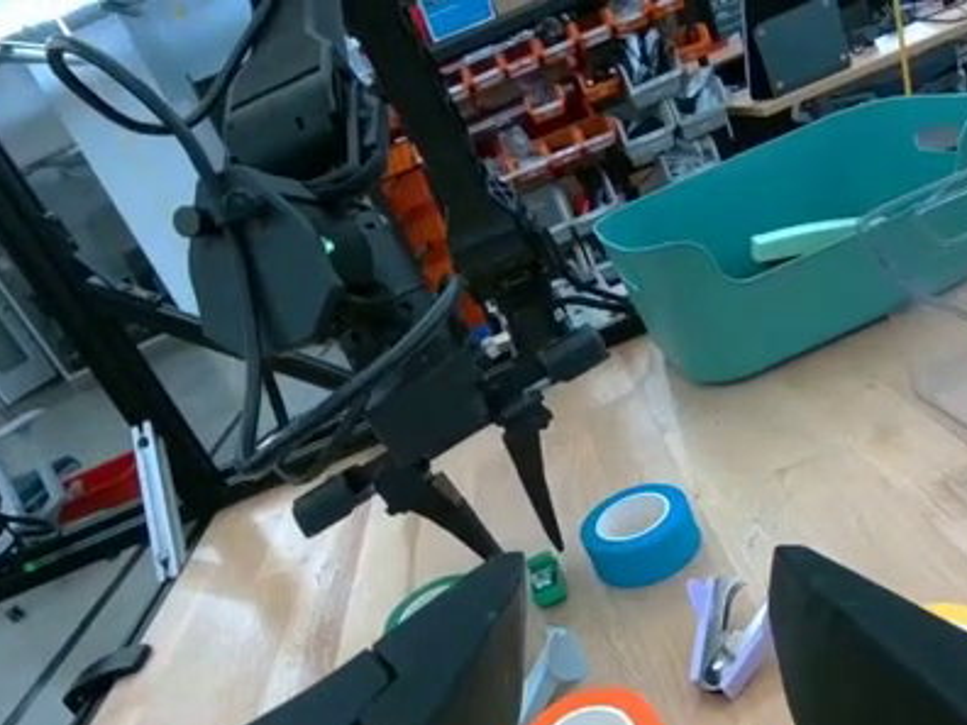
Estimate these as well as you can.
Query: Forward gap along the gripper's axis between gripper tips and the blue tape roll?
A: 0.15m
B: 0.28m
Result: B
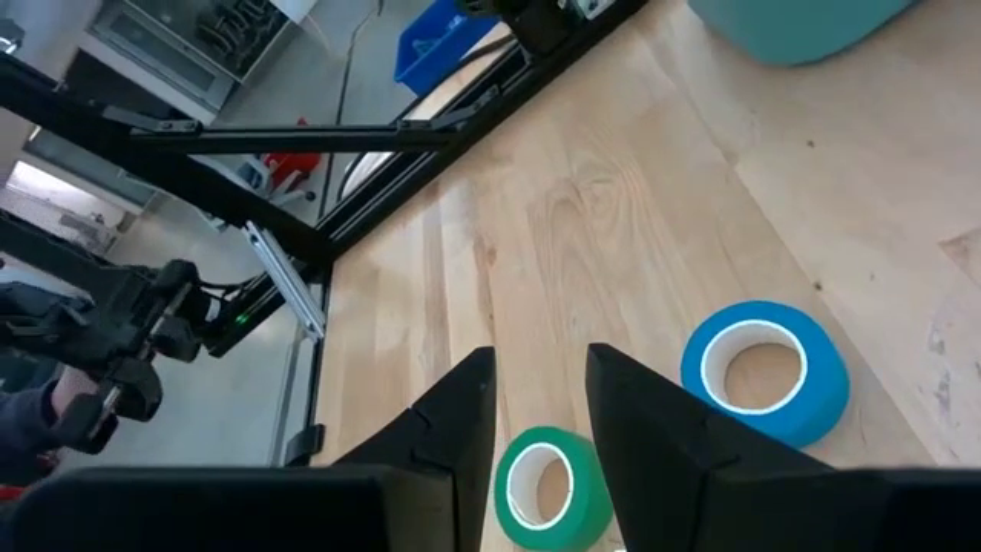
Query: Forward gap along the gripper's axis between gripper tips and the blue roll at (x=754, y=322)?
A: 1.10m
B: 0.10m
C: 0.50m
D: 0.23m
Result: B
